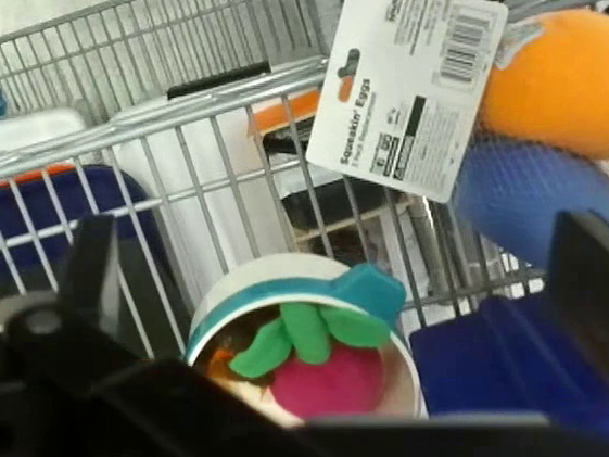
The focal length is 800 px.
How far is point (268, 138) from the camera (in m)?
0.842
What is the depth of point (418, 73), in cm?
38.9
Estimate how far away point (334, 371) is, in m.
0.419
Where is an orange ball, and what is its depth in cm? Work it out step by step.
Position in the image: (579, 96)
Opposite edges: (565, 149), (602, 13)
Size in pixels = sqrt((602 - 565)^2 + (149 - 13)^2) = 141 px
Physical size ≈ 6.5 cm
Distance = focal length * physical size / size in pixels = 800 * 6.5 / 141 = 36.9 cm
